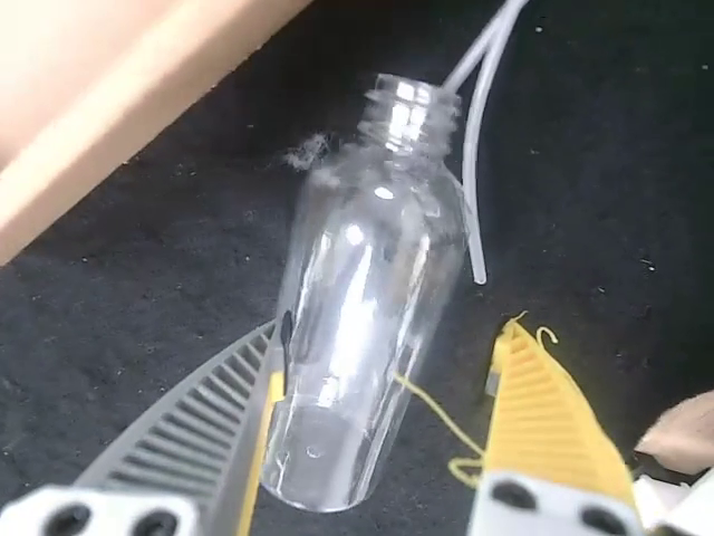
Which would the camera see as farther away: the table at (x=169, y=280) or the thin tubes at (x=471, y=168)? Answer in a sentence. Of the table at (x=169, y=280) and the thin tubes at (x=471, y=168), the one with the larger depth is the table.
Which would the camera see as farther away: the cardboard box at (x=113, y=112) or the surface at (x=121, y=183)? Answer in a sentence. Of the cardboard box at (x=113, y=112) and the surface at (x=121, y=183), the one with the larger depth is the surface at (x=121, y=183).
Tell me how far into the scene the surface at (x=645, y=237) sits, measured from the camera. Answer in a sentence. The depth of the surface at (x=645, y=237) is 146 mm.
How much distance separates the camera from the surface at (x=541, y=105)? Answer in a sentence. The range from the camera to the surface at (x=541, y=105) is 135 mm.
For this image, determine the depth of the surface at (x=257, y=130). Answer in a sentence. The distance from the camera to the surface at (x=257, y=130) is 146 mm.
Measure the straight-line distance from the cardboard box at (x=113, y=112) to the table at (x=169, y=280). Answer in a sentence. The estimated distance from the table at (x=169, y=280) to the cardboard box at (x=113, y=112) is 88 mm.
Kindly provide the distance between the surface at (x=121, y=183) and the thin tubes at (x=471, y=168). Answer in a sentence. As the crow flies, the surface at (x=121, y=183) to the thin tubes at (x=471, y=168) is 105 mm.
